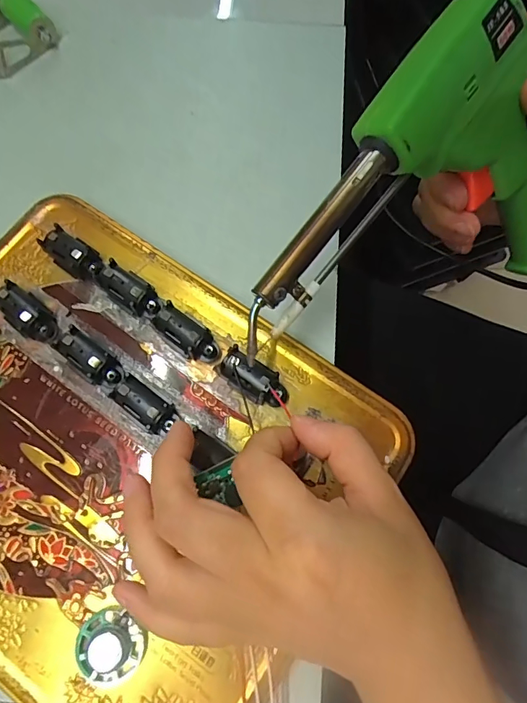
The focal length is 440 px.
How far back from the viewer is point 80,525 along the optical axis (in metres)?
0.197

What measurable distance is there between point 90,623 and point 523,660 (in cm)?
26.3

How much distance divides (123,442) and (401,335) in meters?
0.341

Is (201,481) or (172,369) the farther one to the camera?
(172,369)

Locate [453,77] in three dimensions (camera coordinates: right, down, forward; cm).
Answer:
(7.8, -11.2, 18.2)

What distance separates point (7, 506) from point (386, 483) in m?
0.166

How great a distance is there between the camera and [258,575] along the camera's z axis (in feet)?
0.474

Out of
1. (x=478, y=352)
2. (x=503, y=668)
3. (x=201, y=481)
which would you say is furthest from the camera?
(x=478, y=352)

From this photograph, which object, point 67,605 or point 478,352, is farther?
point 478,352

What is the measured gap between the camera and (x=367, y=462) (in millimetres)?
177

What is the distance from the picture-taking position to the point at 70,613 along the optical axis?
0.188m

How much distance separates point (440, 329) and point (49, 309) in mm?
376

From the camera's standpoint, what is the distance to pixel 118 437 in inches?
8.19

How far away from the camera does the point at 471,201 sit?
22.2 cm

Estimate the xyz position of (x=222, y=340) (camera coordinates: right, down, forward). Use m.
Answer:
(-0.021, -0.006, 0.223)

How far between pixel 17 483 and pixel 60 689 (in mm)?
85

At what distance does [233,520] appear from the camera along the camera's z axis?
151 mm

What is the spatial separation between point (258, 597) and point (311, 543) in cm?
2.6

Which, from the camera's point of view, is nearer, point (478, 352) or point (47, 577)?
point (47, 577)

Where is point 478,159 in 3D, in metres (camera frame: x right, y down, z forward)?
(0.100, -0.090, 0.207)

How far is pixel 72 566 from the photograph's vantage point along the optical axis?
19.2 cm

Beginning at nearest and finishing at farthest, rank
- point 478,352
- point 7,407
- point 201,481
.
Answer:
1. point 201,481
2. point 7,407
3. point 478,352

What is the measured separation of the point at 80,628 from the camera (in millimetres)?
186
